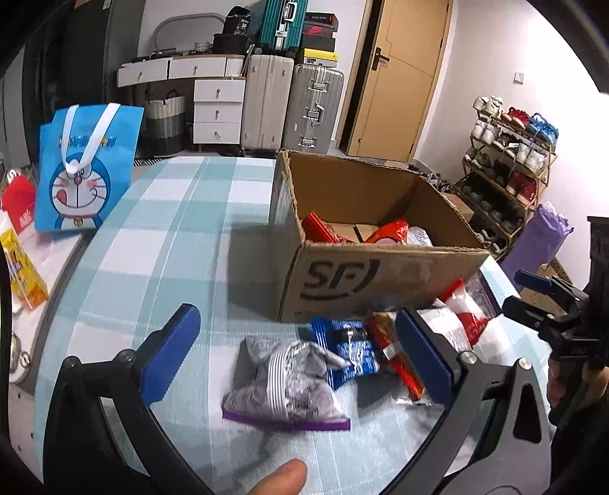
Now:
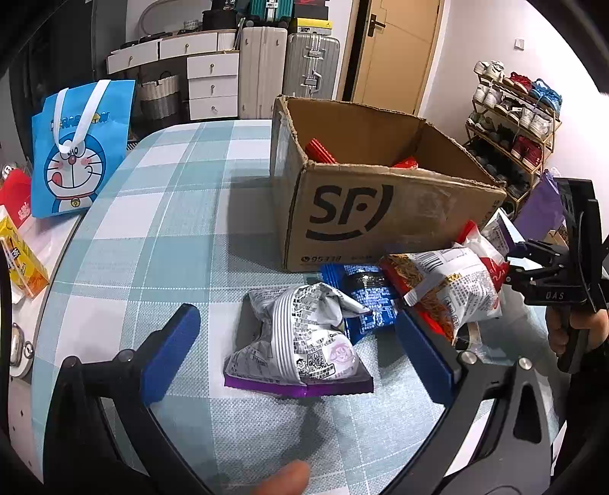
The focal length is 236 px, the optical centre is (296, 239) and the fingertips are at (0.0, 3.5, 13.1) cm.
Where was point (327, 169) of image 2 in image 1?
[321, 248]
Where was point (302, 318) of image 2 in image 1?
[292, 370]
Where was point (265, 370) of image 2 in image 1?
[260, 410]
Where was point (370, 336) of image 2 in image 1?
[352, 381]
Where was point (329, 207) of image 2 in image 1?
[322, 276]
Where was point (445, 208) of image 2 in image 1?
[429, 272]
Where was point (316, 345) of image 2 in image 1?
[303, 392]
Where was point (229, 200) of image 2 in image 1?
[229, 247]
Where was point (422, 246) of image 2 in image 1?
[404, 304]
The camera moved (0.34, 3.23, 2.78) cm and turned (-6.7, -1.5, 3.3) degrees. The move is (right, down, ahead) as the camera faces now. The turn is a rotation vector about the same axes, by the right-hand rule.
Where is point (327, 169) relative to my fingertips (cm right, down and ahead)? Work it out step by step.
In image 1: (321, 248)
Lens distortion: small
With the camera's turn undone = (321, 248) rotated by (6.7, 1.5, -3.3) degrees = (327, 219)
Disparity in y = 219 - 169 = 50 px
Pixels from centre = 219 - 239 = -20 px
Depth = (focal length * move down - pixels from centre * move ahead) / disparity = (236 * 3.23 - (-20) * 2.78) / 50 = (762.28 - (-55.6)) / 50 = 817.88 / 50 = 16.4 cm
Right of the camera ~ 2.2 cm
Down from the camera ~ -5.1 cm
From the fingertips = (right, down, depth) - fingertips = (2.2, -5.1, 16.4) - (0.0, 3.5, 13.1) = (2.2, -8.6, 3.3) cm
Between the fingers? no
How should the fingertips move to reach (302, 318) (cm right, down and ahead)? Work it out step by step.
In image 1: (292, 370)
Lens distortion: too large to triangulate
Depth ~ 15.3 cm
Right of the camera ~ 0.4 cm
Down from the camera ~ 5.3 cm
From the fingertips = (right, down, depth) - fingertips = (0.4, 5.3, 15.3) - (0.0, 3.5, 13.1) = (0.4, 1.8, 2.2) cm
Between the fingers? no
